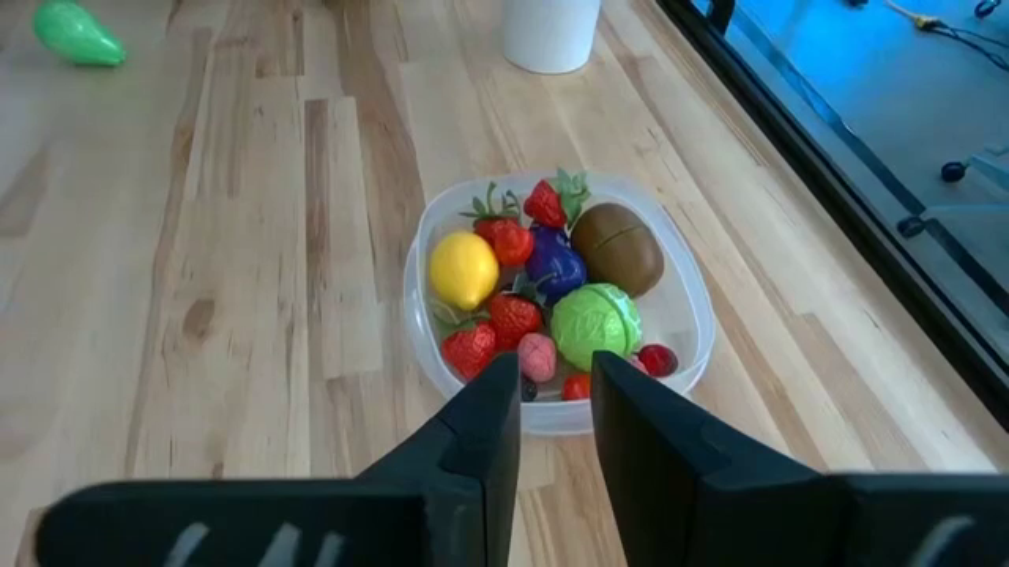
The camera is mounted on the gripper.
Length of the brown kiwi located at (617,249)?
65 mm
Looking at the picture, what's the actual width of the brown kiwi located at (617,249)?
44 mm
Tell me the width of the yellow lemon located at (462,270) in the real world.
43 mm
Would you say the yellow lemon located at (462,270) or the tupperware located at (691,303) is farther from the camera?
the tupperware
